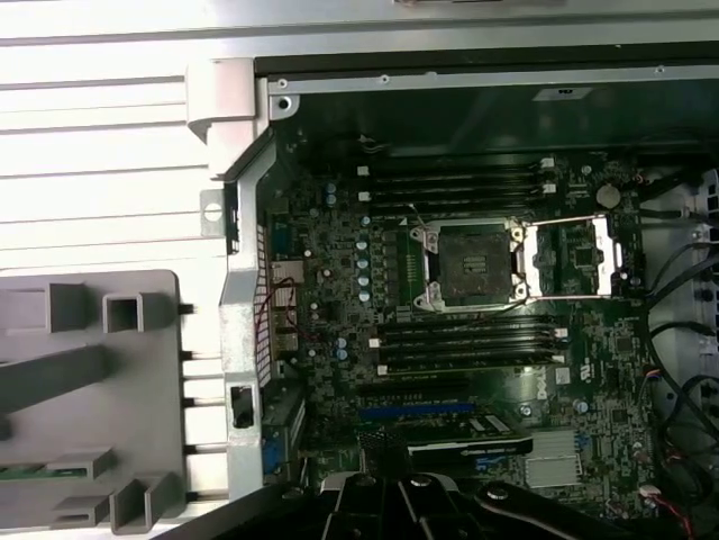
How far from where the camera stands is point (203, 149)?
0.385 metres

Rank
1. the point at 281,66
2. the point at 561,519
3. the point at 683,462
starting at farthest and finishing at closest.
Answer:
the point at 683,462 → the point at 281,66 → the point at 561,519

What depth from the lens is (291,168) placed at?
0.291 meters

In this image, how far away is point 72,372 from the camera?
1.087 feet

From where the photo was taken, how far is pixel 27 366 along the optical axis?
28.4cm

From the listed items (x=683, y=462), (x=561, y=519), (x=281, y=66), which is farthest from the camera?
(x=683, y=462)

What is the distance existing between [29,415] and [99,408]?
0.058m

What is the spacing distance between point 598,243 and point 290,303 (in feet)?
0.748

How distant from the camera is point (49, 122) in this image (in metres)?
0.383

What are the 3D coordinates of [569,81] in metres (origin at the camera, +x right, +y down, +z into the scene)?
(0.104, -0.095, 0.216)

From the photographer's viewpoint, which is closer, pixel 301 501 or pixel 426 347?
pixel 301 501

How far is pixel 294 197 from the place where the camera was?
364mm

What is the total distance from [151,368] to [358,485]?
1.041 ft

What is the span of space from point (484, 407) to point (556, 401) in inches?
2.44

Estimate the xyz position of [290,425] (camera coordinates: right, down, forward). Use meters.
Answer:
(-0.040, 0.090, 0.267)

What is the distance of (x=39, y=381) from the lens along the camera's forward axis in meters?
0.294

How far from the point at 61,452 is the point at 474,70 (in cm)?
42.2

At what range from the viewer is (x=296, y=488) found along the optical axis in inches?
4.11

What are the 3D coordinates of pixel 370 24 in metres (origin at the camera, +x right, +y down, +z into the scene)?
(0.011, -0.222, 0.392)

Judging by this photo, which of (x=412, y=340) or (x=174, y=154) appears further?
(x=174, y=154)

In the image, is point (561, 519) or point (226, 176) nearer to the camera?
point (561, 519)

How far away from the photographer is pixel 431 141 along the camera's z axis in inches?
13.07

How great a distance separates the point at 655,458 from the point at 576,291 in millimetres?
151
